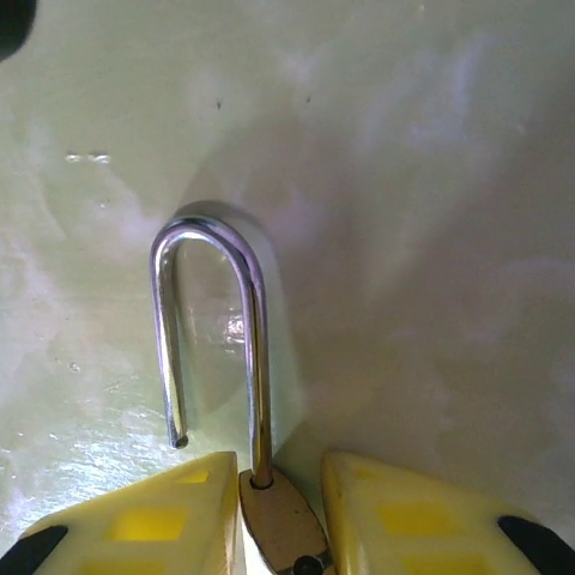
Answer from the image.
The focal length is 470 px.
Input: how far to strafe and how far to raise or lower to aim at the padlock at (280,527)
Tell me briefly.
Output: Jog 0.000 metres left and 0.006 metres down.
